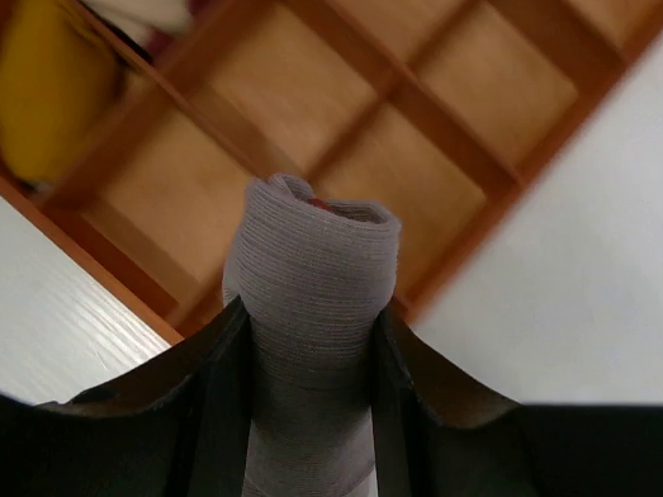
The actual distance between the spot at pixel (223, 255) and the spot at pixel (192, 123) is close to 7.6 cm.
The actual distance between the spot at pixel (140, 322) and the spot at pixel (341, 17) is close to 19.6 cm.
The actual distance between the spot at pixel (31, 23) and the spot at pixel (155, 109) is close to 6.5 cm.
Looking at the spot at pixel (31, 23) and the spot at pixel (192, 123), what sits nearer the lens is the spot at pixel (31, 23).
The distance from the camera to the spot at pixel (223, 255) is 27.8 cm.
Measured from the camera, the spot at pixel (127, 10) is 22.8 cm away.
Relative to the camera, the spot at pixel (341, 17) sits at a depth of 24.4 cm.
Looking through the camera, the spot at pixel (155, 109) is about 25.9 cm away.
